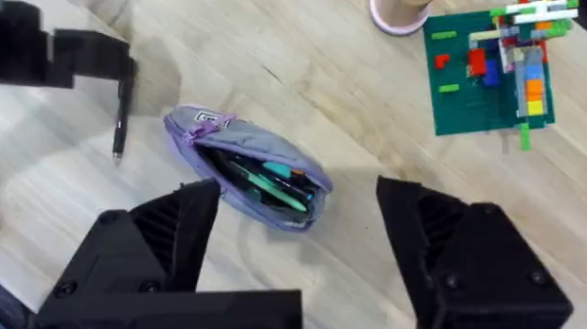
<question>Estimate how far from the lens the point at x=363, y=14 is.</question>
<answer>Maybe 46.6 cm.</answer>
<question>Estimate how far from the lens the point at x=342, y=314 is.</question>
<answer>Maybe 46.4 cm.</answer>
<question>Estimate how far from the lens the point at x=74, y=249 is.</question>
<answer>Maybe 46.9 cm.</answer>
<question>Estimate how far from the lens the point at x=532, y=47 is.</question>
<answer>Maybe 38.8 cm.</answer>
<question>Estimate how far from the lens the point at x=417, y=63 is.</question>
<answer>Maybe 46.5 cm.</answer>
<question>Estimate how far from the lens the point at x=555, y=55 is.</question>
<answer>Maybe 46.4 cm.</answer>
